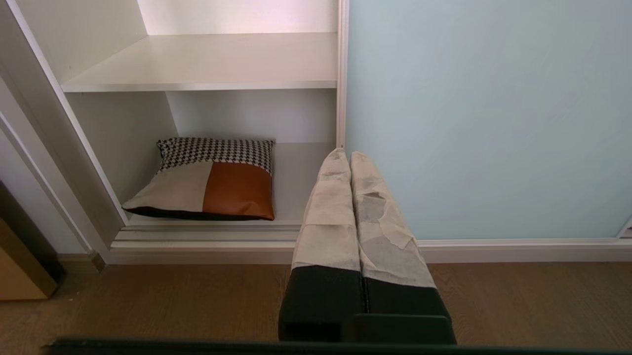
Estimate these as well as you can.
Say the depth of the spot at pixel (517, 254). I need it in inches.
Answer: 36.9
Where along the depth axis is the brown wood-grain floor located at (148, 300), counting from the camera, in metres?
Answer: 0.873
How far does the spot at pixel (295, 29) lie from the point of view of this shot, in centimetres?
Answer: 109.4
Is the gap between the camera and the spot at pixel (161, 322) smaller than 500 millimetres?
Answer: no
